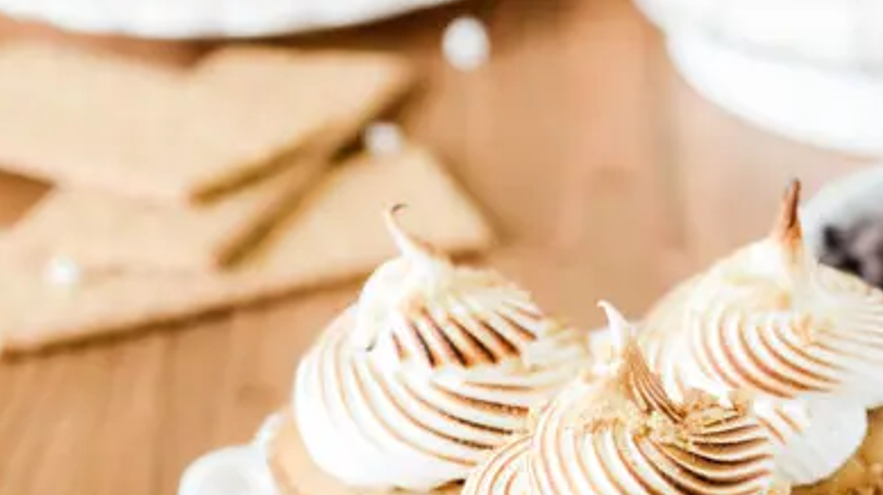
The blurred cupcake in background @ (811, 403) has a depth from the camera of six hundred fifty-three millimetres.
